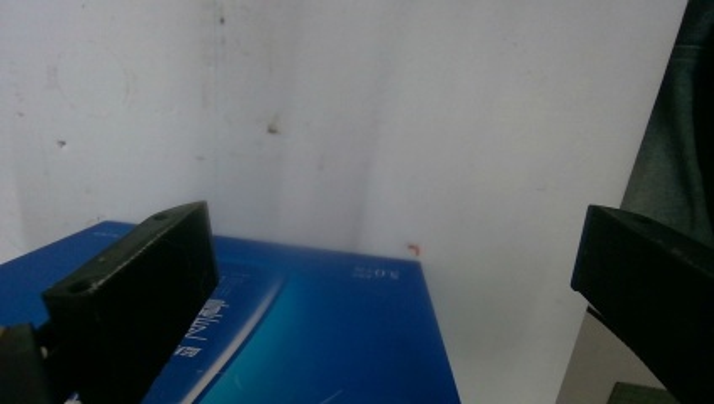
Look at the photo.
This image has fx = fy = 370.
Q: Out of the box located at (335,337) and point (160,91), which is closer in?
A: The box located at (335,337) is nearer.
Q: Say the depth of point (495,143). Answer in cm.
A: 25.4 cm, roughly.
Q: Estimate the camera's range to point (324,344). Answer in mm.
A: Around 177 mm.
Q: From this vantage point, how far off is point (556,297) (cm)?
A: The camera is 28.7 cm from point (556,297).
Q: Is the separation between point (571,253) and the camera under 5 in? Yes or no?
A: No
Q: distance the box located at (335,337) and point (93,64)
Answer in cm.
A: ~23.9 cm
